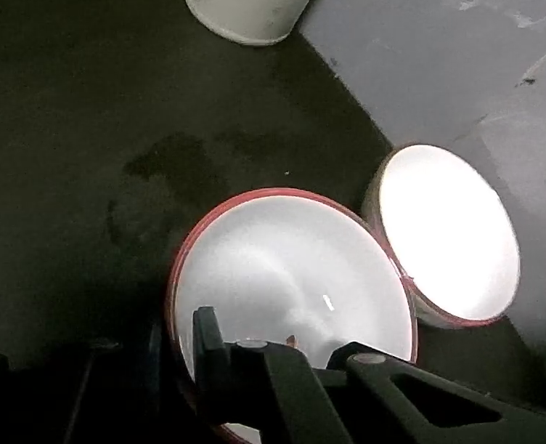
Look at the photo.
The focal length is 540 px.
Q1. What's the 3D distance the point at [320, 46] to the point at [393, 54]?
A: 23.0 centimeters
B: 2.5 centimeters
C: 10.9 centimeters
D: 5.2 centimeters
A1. D: 5.2 centimeters

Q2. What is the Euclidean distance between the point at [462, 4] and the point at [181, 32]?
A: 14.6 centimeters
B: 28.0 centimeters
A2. A: 14.6 centimeters

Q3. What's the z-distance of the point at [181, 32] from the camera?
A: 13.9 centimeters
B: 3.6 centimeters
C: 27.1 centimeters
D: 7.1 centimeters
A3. C: 27.1 centimeters

